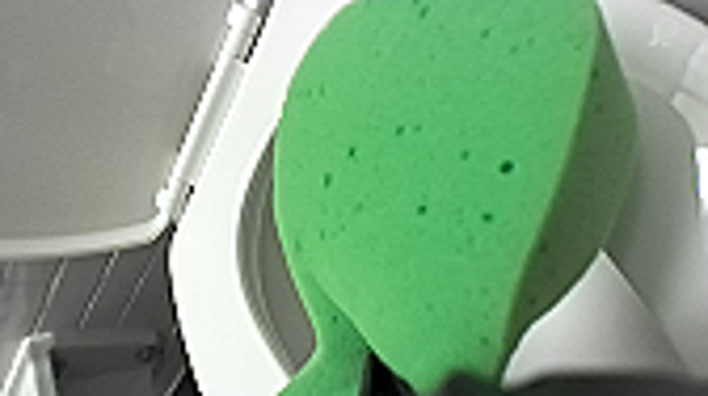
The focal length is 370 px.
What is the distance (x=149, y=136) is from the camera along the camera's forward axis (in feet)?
1.126

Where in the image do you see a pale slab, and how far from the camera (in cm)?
[94, 115], 31.4 cm

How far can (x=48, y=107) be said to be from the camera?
0.964 ft

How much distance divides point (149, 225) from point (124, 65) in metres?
0.155

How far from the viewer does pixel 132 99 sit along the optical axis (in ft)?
1.056

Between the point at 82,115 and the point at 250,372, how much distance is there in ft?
0.835

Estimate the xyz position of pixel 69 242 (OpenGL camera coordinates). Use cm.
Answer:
(-25.6, -3.8, -34.1)

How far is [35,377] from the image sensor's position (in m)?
0.696

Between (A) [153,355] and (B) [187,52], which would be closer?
(B) [187,52]

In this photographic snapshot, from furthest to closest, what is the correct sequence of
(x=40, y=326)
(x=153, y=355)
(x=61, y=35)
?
(x=153, y=355), (x=40, y=326), (x=61, y=35)

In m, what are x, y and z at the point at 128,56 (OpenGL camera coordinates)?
(-0.179, 0.120, -0.304)

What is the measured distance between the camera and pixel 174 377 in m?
1.136

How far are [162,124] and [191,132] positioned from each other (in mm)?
27

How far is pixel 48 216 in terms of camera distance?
1.080ft

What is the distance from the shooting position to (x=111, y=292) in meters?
0.802

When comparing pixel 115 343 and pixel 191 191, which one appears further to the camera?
pixel 115 343

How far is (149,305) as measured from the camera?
894mm

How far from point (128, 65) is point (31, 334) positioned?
2.438 feet
